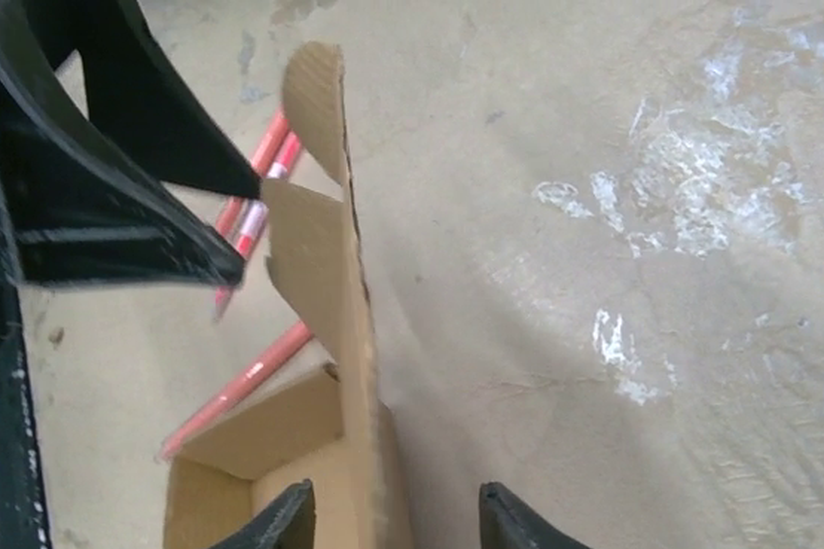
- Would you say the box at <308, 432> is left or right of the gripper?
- Pretty sure it's left.
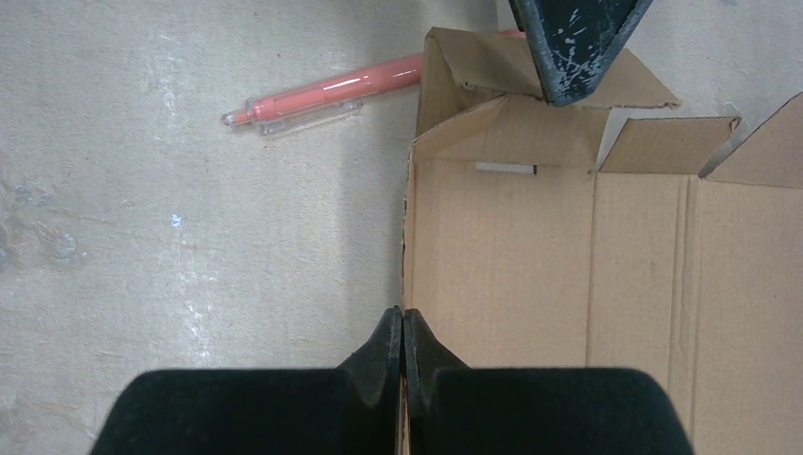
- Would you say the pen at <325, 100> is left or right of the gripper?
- Pretty sure it's left.
